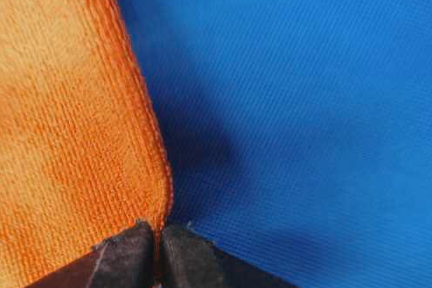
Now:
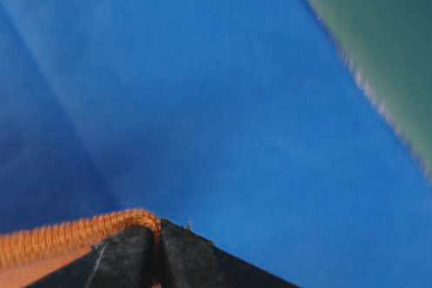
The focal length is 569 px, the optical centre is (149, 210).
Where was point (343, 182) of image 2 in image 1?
out of view
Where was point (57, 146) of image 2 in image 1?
out of view
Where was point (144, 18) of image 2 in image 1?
out of view
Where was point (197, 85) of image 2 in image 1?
out of view
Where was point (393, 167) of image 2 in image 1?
out of view
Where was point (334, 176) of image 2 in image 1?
out of view
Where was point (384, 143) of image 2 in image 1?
out of view
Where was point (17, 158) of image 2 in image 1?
out of view
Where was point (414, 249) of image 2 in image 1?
out of view
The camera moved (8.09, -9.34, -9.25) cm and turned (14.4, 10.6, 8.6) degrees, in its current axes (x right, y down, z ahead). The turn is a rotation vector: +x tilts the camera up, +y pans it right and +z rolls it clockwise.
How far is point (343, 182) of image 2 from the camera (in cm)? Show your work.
Same point in image 1: out of view, so can't triangulate
Depth ≈ 32.3 cm
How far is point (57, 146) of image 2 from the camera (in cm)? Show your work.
Same point in image 1: out of view, so can't triangulate
Depth ≈ 32.7 cm
